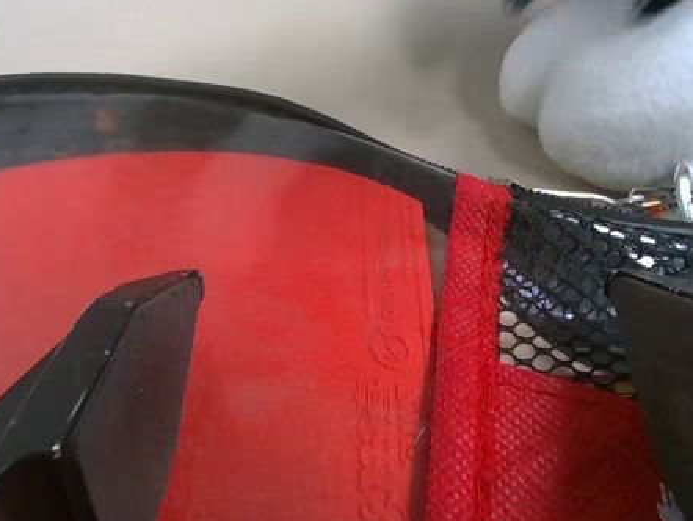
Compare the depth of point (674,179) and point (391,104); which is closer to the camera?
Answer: Point (674,179)
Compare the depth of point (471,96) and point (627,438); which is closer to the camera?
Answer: Point (627,438)
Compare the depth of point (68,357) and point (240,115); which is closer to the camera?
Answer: Point (68,357)
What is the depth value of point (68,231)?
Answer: About 134 mm
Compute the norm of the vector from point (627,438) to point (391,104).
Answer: About 116 mm
